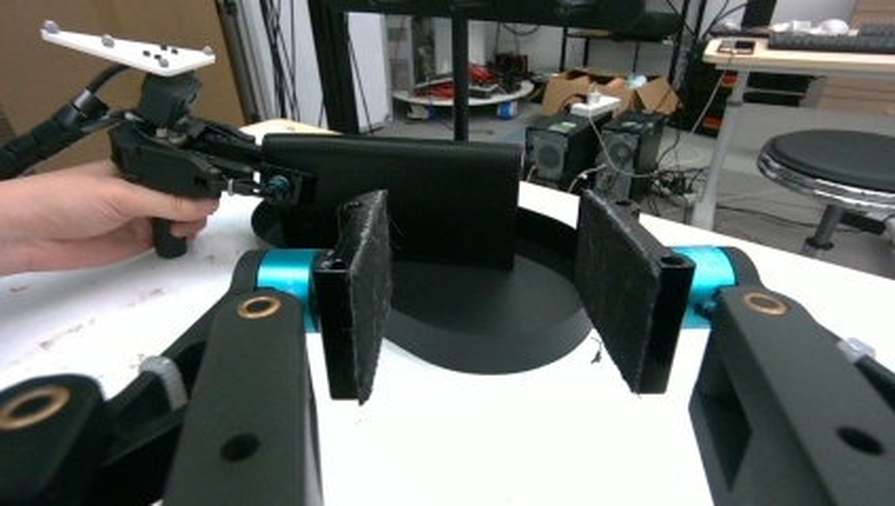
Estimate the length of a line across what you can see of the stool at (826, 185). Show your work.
Actual size ≈ 24.5 cm
Endpoints: (826, 131), (826, 251)
Apparent size = 251 - 131 = 120 px
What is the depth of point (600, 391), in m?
0.249
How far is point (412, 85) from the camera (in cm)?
298.6
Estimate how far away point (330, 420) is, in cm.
23.7
